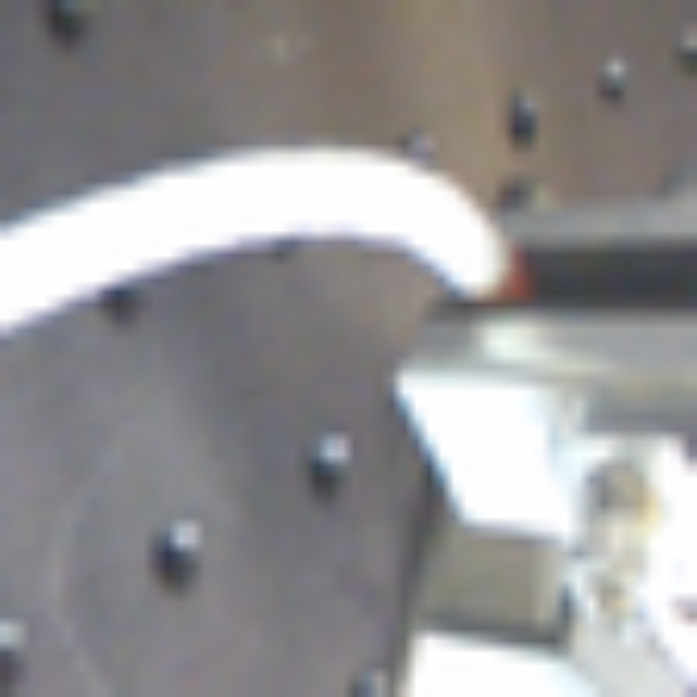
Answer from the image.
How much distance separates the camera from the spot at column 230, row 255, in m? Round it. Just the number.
0.16
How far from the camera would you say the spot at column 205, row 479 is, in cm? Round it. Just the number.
16
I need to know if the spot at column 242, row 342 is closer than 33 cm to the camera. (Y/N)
Y
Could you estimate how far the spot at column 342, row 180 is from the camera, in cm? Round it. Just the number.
12
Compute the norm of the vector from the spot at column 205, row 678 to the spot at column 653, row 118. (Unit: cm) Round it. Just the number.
11
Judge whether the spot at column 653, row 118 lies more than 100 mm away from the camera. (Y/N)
Y
